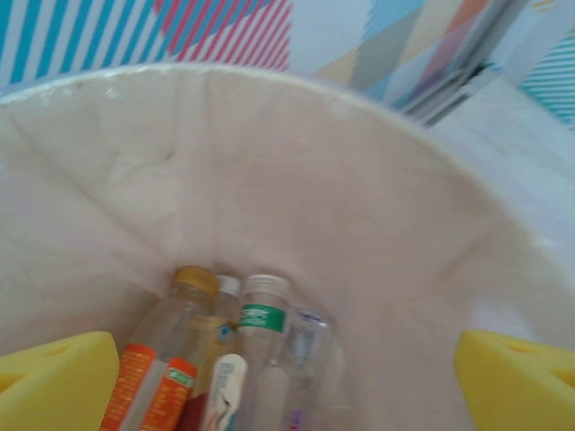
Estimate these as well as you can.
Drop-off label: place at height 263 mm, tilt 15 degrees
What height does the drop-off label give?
263 mm
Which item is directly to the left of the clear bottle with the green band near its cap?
A bottle with a white cap, partly hidden, is just to the left of it.
Out of the spot at pixel (520,375) and the spot at pixel (455,292), which is closer in?
spot at pixel (520,375)
Of the spot at pixel (33,107) and the orange-label bottle at (153,376), which sits deeper in the scene?
orange-label bottle at (153,376)
How far is the spot at pixel (300,329) from me, looking through this camera, in centimetres? Leave out the unit.
34.3
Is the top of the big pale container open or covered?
Open
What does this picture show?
A close view into a pale, lined container with several plastic bottles at the bottom, with yellow gripper fingers at the left and right edges.
I want to know how far the orange-label bottle at (153,376) is from the spot at pixel (33,107). Report lengths in centimetres. Leave out the unit.
20.7
